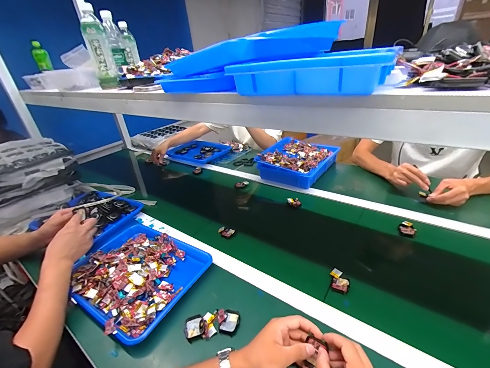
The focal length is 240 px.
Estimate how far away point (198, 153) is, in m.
1.355
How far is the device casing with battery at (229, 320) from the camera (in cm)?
47.8
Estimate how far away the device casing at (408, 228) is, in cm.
66.1
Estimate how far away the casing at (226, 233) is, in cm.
72.4
